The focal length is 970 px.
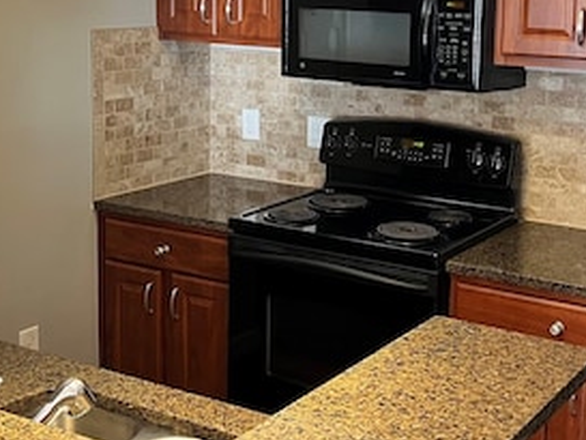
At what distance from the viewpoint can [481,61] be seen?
2.86m

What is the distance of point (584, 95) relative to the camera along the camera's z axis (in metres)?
3.05

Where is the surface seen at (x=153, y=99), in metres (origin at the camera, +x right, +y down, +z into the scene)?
(-0.52, -0.45, 3.69)

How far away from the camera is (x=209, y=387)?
11.2ft

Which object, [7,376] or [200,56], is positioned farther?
[200,56]

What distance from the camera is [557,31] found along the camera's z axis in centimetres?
277

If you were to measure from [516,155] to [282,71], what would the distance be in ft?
2.76

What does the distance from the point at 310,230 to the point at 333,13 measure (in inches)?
27.7

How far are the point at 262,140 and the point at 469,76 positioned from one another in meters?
1.16

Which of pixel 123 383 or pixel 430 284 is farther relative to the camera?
pixel 430 284

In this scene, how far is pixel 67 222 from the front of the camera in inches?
137

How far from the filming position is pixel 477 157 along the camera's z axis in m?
3.24

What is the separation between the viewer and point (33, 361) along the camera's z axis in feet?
6.94

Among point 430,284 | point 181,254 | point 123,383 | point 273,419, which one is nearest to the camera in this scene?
point 273,419

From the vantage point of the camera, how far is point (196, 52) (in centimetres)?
383

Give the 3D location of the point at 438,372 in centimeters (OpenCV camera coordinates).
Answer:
(22, 22, 144)

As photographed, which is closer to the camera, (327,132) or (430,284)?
(430,284)

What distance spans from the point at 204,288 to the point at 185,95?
85 cm

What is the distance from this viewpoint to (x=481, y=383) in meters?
1.40

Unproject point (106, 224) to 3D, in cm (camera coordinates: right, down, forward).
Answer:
(-65, 1, 356)

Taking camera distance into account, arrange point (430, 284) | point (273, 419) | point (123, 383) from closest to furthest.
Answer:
point (273, 419) < point (123, 383) < point (430, 284)

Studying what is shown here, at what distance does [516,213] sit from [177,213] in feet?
3.79

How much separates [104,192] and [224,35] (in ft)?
2.31
